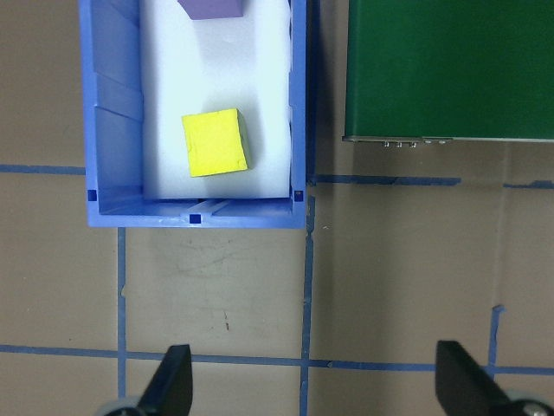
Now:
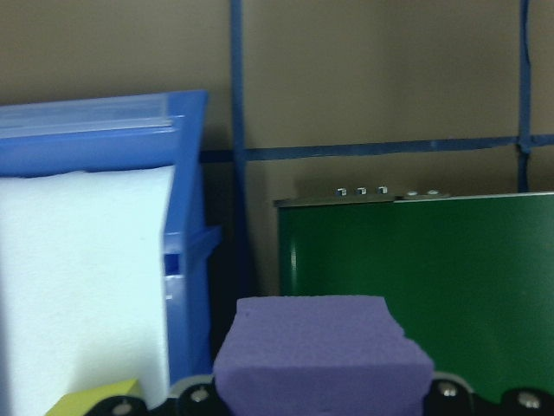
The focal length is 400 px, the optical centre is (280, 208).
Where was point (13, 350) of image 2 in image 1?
[158, 93]
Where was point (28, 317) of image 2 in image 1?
[170, 70]
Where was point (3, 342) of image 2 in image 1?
[152, 87]
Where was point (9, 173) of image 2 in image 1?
out of view
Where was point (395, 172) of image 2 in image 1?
out of view
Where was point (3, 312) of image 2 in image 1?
[154, 65]
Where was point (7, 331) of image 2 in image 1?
[155, 79]
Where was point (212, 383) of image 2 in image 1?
on the gripper
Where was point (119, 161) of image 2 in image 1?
out of view
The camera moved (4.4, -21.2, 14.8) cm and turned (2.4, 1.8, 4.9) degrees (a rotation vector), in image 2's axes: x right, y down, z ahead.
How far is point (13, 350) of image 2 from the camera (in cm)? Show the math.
In image 1: (158, 93)
Lens distortion: small
Corrected for the turn = (158, 93) rotated by (-2.4, -1.8, -4.9) degrees = (137, 121)
Shift in y = 121 - 350 = -229 px
Pixels from centre = 121 - 208 = -87 px
Depth = (focal length · move down - pixels from centre · move ahead) / shift = (400 · (-21.2) - (-87) · 14.8) / (-229) = (-8480 - (-1287.6)) / (-229) = -7192.4 / (-229) = 31.4 cm
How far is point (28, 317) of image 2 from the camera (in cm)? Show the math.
In image 1: (170, 70)
Lens distortion: small
Corrected for the turn = (170, 70) rotated by (-2.4, -1.8, -4.9) degrees = (147, 98)
Shift in y = 98 - 317 = -219 px
Pixels from centre = 98 - 208 = -110 px
Depth = (focal length · move down - pixels from centre · move ahead) / shift = (400 · (-21.2) - (-110) · 14.8) / (-219) = (-8480 - (-1628)) / (-219) = -6852 / (-219) = 31.3 cm
